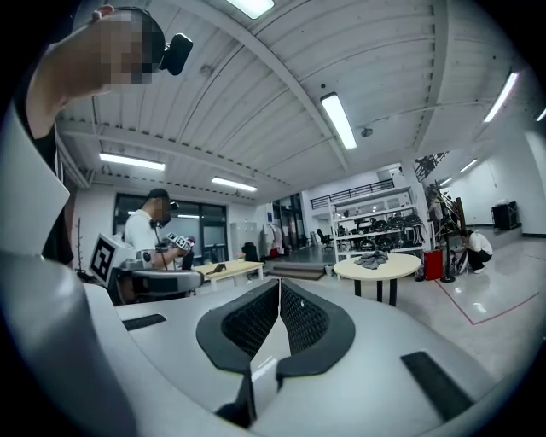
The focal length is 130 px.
Can you tell how far pixel (252, 129) is from the camera? (in feet)
Answer:
6.0
Tell me the distance from the camera to pixel (377, 279). (in feet)
Answer:
2.8
Depth of pixel (180, 280) from the viewer? (in feet)
Answer:
0.4
Give the 3D distance separating pixel (182, 125) and pixel (252, 129). (in feet)
Answer:
3.6
